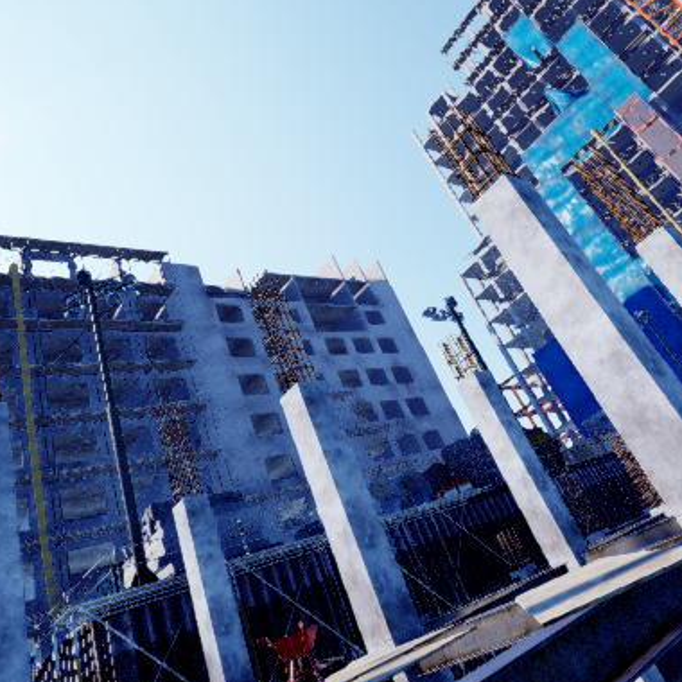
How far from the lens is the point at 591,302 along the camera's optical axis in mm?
6104

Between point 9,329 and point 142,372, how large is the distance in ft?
33.7

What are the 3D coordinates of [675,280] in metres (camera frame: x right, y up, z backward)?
(5.87, 1.10, -10.03)

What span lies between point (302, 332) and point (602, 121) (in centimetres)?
4406

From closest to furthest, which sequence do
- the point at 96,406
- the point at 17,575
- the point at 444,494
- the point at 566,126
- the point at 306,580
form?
1. the point at 17,575
2. the point at 306,580
3. the point at 444,494
4. the point at 96,406
5. the point at 566,126

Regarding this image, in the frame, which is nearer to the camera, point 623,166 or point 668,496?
point 668,496

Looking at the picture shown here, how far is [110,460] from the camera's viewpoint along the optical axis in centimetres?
4206

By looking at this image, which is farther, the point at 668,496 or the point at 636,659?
the point at 668,496

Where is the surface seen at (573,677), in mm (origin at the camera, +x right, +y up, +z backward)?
(1249, -1781, -3317)

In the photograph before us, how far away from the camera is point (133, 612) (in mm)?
15707

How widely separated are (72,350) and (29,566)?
1663 cm

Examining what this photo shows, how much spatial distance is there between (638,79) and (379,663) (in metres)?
74.7

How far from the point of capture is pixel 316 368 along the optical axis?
5948cm

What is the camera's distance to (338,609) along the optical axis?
18.8 m

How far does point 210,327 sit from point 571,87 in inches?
2109

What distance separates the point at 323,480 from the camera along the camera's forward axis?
9.48 meters

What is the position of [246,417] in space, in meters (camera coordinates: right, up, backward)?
(-8.24, -6.35, -51.19)

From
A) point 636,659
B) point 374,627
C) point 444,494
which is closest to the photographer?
point 636,659

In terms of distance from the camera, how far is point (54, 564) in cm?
3697

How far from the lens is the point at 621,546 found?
11.2 meters

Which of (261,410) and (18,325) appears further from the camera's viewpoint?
(261,410)

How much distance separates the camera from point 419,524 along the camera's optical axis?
75.5 ft

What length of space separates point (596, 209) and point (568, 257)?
218ft
